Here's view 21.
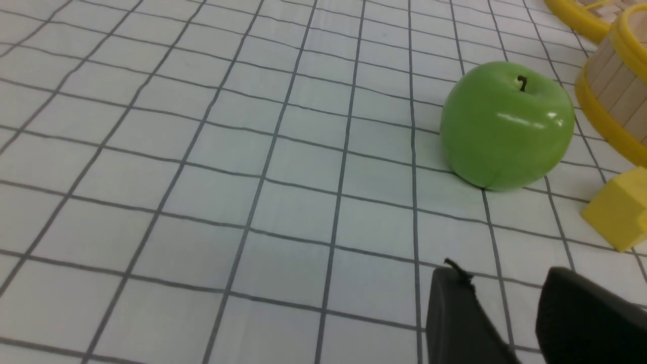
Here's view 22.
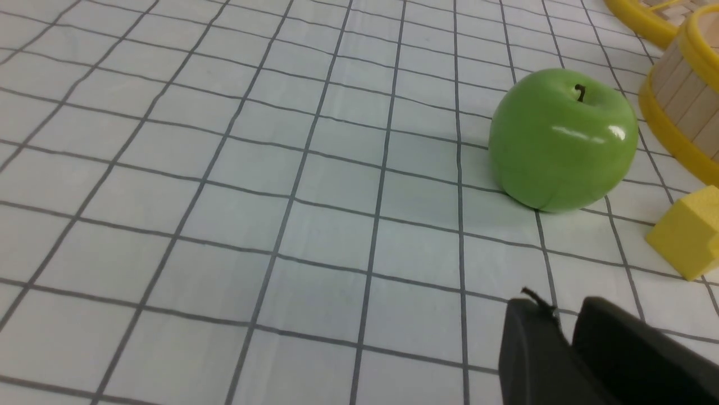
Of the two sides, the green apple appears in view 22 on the right.
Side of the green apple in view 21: right.
